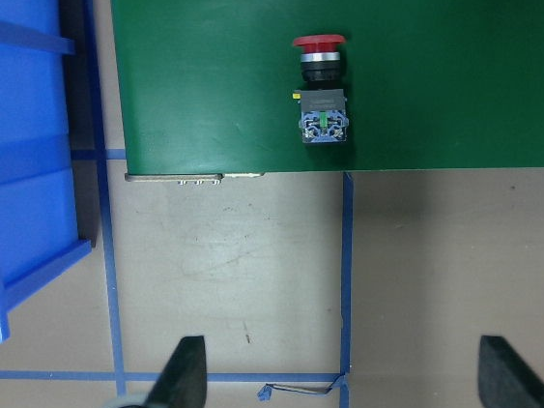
Straight-line range from the fingertips to the blue bin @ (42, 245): 0.33 m.
